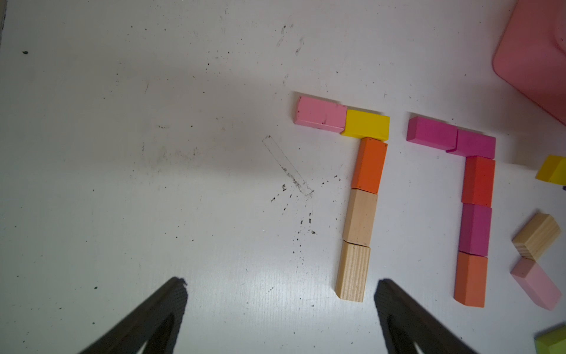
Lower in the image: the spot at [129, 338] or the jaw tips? The spot at [129, 338].
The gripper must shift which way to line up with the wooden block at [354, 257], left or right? Right.
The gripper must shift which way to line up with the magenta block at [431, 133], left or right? Right.
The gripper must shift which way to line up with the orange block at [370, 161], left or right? Right.
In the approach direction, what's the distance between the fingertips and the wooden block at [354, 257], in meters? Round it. 0.10 m.
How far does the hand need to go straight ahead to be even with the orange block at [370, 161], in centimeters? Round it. 16 cm.
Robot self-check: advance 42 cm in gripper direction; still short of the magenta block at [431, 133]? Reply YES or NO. NO.
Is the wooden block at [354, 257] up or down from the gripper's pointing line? Down.
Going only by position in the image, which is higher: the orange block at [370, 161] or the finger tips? The orange block at [370, 161].
